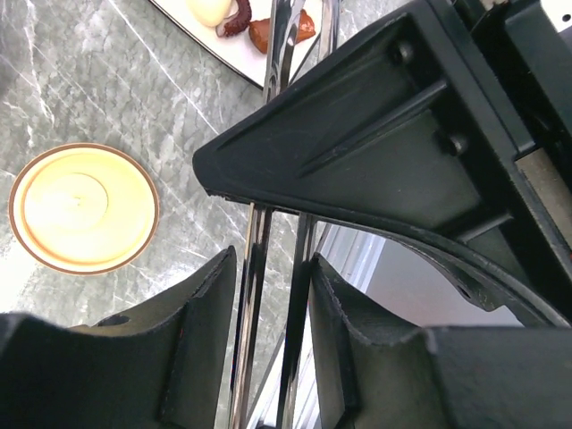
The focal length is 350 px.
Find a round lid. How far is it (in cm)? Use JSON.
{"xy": [84, 201], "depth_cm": 29.4}
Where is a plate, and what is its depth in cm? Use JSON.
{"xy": [235, 51], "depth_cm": 36.2}
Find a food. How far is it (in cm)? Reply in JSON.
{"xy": [259, 29], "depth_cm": 36.6}
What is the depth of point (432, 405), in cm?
3.2
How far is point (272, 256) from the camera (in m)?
0.405
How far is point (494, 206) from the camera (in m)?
0.096
